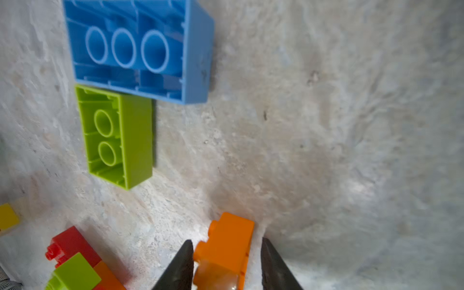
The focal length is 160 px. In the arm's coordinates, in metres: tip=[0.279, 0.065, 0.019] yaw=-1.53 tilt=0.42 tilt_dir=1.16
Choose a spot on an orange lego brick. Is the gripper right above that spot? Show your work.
Orange lego brick: pixel (230, 225)
Going straight down, the gripper lands at: (226, 246)
Offset right in the picture: about 0.003 m
Offset up in the picture: about 0.013 m
Picture right, in the arm's axes = (cos(yaw), sin(yaw)) = (cos(-1.53), sin(-1.53)) = (0.041, -0.999)
Picture up, in the arm's axes = (-sin(yaw), cos(yaw)) = (0.999, 0.041)
Move = offset right * picture right + offset up * picture up = 0.003 * (0.041, -0.999) + 0.013 * (0.999, 0.041) = (0.013, -0.002) m
New position = tip + move = (0.279, 0.065) + (0.013, -0.002) = (0.292, 0.063) m
Distance to move = sqrt(0.013^2 + (-0.002)^2) = 0.013 m
Lined up (within 0.02 m)? 0.013 < 0.02, so yes
